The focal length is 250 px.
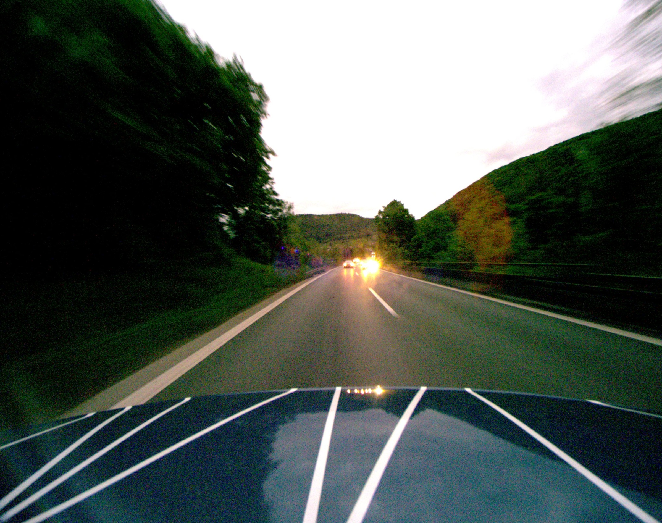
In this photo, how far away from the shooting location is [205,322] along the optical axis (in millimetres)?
6518

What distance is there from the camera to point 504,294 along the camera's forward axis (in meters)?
8.45

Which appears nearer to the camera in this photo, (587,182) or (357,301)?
(357,301)

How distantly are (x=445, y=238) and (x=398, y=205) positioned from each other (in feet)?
79.0

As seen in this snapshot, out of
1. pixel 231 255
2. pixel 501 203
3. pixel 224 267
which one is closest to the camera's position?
pixel 224 267

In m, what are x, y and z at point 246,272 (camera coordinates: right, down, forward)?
(-5.72, 0.77, 17.16)

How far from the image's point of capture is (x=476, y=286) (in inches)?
401

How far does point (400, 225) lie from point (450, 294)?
185 ft

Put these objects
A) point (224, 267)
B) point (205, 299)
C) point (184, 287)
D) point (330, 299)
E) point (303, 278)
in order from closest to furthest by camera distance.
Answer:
point (205, 299) → point (330, 299) → point (184, 287) → point (224, 267) → point (303, 278)

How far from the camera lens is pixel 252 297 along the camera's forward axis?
1034 centimetres

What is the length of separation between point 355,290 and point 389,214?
54.6 meters

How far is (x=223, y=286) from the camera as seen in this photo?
10.9 metres

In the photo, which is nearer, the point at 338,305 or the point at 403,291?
the point at 338,305

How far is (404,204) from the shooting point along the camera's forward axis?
69436 millimetres

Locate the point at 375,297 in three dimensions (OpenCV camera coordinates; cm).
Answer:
(185, 149, 1034)

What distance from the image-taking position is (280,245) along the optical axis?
40.2 meters

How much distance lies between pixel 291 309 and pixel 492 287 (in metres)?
7.37

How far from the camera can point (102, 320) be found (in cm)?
618

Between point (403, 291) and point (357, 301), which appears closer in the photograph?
point (357, 301)

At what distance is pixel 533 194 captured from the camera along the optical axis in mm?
43011

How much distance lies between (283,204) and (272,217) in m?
2.50

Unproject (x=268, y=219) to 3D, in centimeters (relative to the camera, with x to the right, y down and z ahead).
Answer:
(-929, -625, 3816)

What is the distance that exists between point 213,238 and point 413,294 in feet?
43.3
